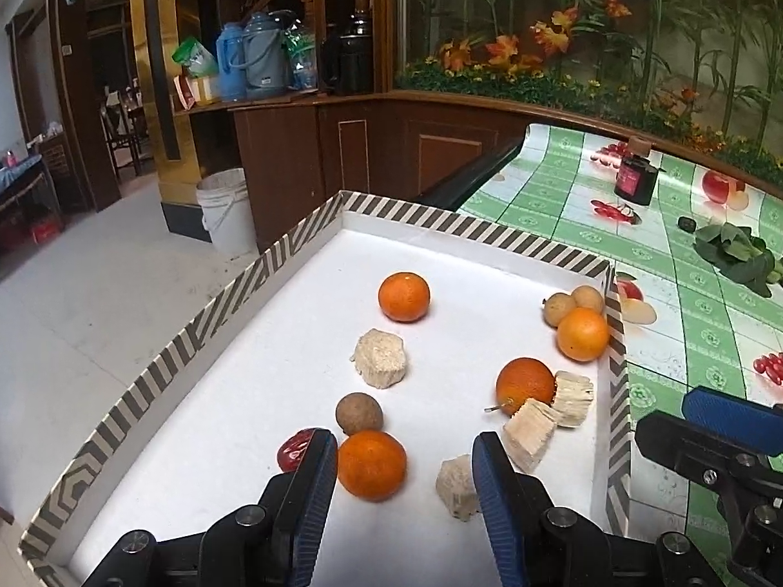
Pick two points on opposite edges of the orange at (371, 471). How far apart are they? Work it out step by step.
True span ≈ 3.0 cm
Opposite edges: (370, 500), (373, 430)
Span in pixels = √((373 - 370)² + (500 - 430)²) = 70 px
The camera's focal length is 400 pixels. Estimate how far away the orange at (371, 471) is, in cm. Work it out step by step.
Distance = focal length · true span / span in pixels = 400 · 3.0 / 70 = 17.1 cm
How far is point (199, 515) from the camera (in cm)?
15.3
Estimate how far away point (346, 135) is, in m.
1.290
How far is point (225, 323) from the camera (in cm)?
21.4
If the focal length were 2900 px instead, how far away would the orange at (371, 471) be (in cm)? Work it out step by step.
Distance = focal length · true span / span in pixels = 2900 · 3.0 / 70 = 124.3 cm
